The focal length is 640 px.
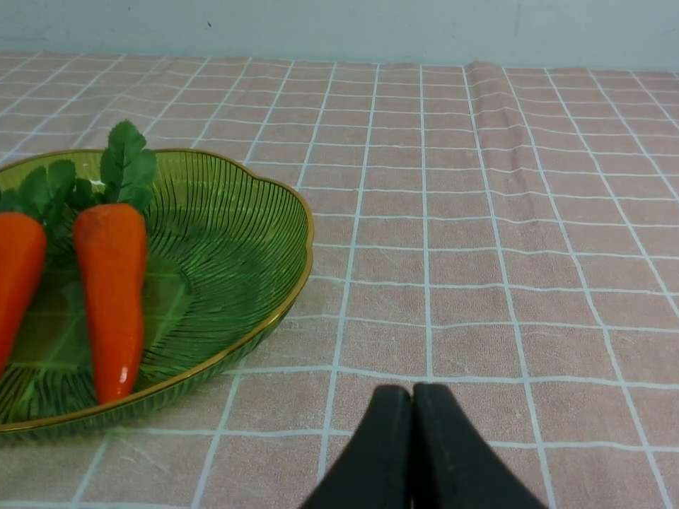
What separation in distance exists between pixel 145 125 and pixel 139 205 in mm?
193

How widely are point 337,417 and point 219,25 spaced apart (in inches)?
22.18

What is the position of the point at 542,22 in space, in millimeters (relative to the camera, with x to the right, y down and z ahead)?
(221, -254, 693)

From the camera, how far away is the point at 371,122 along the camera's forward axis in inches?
23.22

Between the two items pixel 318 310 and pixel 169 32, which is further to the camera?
pixel 169 32

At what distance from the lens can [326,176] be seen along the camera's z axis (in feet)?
1.64

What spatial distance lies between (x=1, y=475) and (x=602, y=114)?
1.811 feet

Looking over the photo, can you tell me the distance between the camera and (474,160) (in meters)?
0.52

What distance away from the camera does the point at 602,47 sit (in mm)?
701

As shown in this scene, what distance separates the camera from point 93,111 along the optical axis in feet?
1.99

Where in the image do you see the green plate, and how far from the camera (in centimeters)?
(235, 234), 41.2 centimeters

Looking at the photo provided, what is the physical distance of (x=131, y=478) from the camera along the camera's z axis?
0.889 ft

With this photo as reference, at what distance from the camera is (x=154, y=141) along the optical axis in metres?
0.55

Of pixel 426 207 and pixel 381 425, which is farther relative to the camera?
pixel 426 207

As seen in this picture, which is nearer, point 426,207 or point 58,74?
point 426,207

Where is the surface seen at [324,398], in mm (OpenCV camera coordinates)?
(-7, 68, 303)

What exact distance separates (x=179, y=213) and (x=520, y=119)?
0.33m

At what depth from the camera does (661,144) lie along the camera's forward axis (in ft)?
1.75
